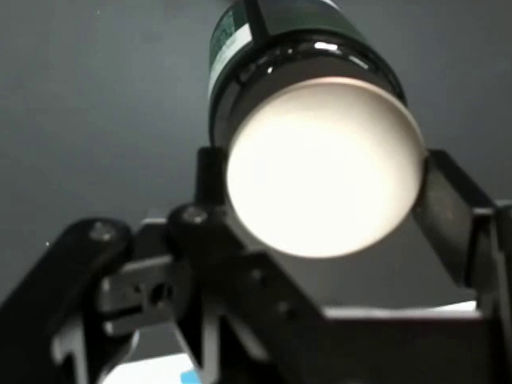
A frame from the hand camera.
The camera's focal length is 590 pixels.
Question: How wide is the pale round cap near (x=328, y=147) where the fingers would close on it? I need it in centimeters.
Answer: about 5.2 centimeters

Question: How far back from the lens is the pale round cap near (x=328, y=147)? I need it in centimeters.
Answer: about 15.5 centimeters

